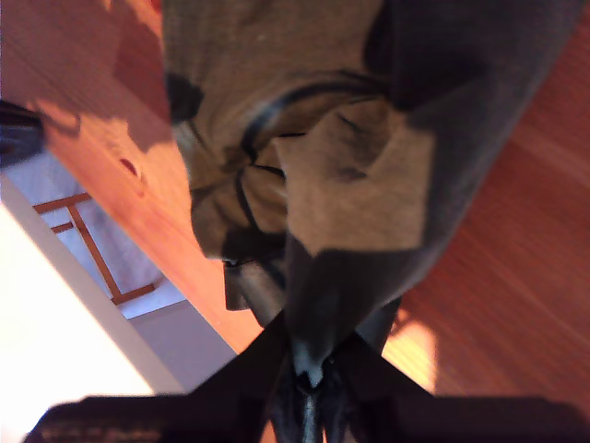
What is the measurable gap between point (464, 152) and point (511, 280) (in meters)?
0.056

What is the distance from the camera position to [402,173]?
12.9 centimetres

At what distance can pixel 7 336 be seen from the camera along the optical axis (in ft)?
1.318

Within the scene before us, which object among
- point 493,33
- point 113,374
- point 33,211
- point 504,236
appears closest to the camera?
point 493,33

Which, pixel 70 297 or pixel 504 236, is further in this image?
pixel 70 297

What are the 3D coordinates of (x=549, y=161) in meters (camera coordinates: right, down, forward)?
(0.083, -0.020, 0.141)

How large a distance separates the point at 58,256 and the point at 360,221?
31.1cm

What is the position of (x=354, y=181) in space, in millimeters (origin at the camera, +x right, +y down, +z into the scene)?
(16, -12, 128)

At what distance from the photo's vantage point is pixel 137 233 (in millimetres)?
277

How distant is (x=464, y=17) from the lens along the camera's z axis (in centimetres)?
13.3

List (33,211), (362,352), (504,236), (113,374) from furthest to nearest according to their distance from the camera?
(33,211) > (113,374) > (504,236) > (362,352)

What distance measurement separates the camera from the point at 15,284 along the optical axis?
373mm

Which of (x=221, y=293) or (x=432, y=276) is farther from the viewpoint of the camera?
(x=221, y=293)

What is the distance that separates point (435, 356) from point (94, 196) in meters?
0.247

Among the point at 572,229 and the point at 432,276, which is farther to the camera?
the point at 432,276

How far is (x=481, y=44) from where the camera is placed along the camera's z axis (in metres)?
0.131

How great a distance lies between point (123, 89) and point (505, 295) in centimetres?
23.7

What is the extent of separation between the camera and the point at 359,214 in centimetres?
11.8

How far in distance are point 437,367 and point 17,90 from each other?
1.184ft

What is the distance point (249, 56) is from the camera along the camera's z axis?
0.625 feet

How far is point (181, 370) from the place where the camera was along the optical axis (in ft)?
0.994

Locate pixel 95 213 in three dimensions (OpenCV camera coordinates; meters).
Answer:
(-0.872, -0.033, 1.793)
